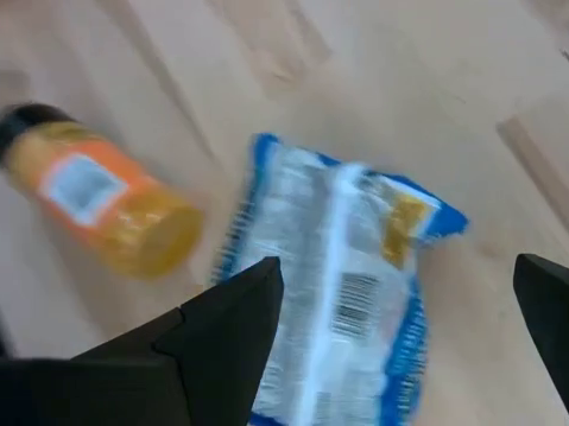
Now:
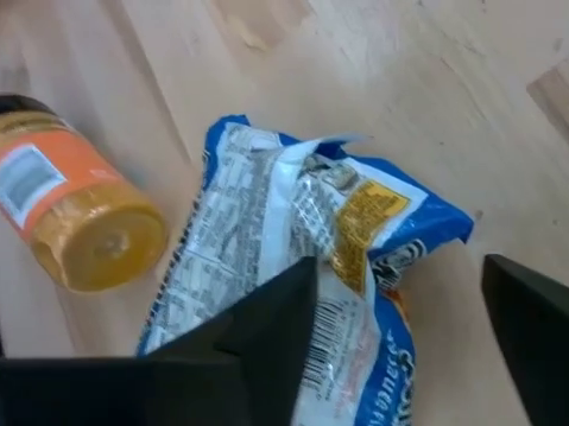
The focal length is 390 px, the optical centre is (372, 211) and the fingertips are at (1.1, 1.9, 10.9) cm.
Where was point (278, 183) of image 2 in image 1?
[340, 195]
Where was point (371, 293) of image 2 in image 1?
[409, 268]
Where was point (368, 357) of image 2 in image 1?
[399, 313]
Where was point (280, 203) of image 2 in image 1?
[343, 209]
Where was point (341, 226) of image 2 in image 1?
[390, 224]
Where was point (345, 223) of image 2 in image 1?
[393, 222]
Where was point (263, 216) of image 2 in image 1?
[330, 218]
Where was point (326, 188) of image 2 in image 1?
[374, 198]
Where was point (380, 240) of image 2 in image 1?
[417, 232]
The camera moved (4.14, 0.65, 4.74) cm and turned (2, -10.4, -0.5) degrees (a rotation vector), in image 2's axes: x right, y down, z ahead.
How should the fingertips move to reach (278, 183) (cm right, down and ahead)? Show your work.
Same point in image 1: (340, 195)
Lens distortion: small
Corrected for the turn = (340, 195) rotated by (-2, 10.4, 0.5) degrees = (411, 209)
Shift in x = 411 − 278 = 133 px
Pixels from centre = 411 − 372 = 39 px
Depth = (focal length × move right − pixels from centre × move ahead) ÷ shift = (390 × 4.14 − 39 × 4.74) ÷ 133 = (1614.6 − 184.86) ÷ 133 = 1429.74 ÷ 133 = 10.7 cm
Right of the camera = (x − centre x) × depth ÷ focal length = (278 − 372) × 10.7 ÷ 390 = -2.6 cm
Down from the camera = (y − centre y) × depth ÷ focal length = (183 − 211) × 10.7 ÷ 390 = -0.8 cm
From the fingertips = (right, down, depth) − fingertips = (-2.6, -0.8, 10.7) − (1.1, 1.9, 10.9) = (-3.7, -2.7, -0.2) cm
If I closed now, would that point be between the fingertips? no
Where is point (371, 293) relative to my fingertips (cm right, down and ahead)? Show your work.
Same point in image 1: (409, 268)
Lens distortion: small
Corrected for the turn = (409, 268) rotated by (-2, 10.4, 0.5) degrees = (482, 285)
Shift in x = 482 − 371 = 111 px
Pixels from centre = 482 − 372 = 110 px
Depth = (focal length × move right − pixels from centre × move ahead) ÷ shift = (390 × 4.14 − 110 × 4.74) ÷ 111 = (1614.6 − 521.4) ÷ 111 = 1093.2 ÷ 111 = 9.8 cm
Right of the camera = (x − centre x) × depth ÷ focal length = (371 − 372) × 9.8 ÷ 390 = 0.0 cm
Down from the camera = (y − centre y) × depth ÷ focal length = (293 − 211) × 9.8 ÷ 390 = 2.1 cm
From the fingertips = (right, down, depth) − fingertips = (0.0, 2.1, 9.8) − (1.1, 1.9, 10.9) = (-1.1, 0.2, -1.1) cm
If I closed now, would that point be between the fingertips? yes
